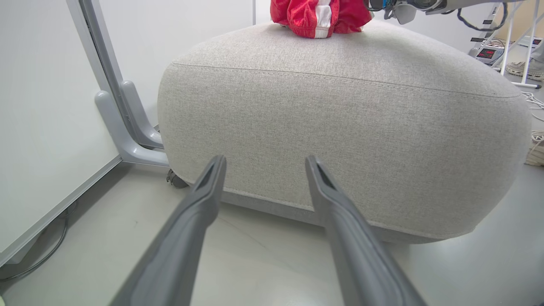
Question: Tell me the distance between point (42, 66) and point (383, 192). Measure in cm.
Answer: 60.4 cm

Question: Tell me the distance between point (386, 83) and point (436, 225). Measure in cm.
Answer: 22.2 cm

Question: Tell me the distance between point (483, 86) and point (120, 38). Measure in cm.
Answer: 70.2 cm

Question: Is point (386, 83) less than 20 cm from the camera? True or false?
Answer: false

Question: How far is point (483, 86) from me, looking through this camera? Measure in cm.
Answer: 23.5 cm

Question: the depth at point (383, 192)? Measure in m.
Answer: 0.291 m

